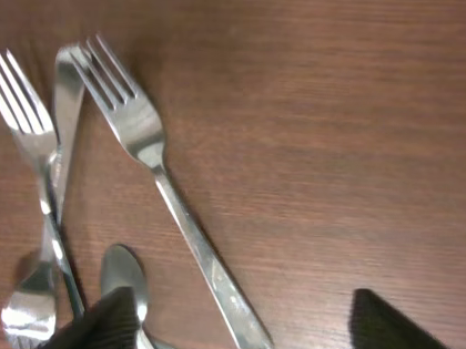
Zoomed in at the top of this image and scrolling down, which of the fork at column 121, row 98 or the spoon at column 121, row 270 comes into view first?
the fork
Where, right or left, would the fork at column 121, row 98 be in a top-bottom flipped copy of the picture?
left
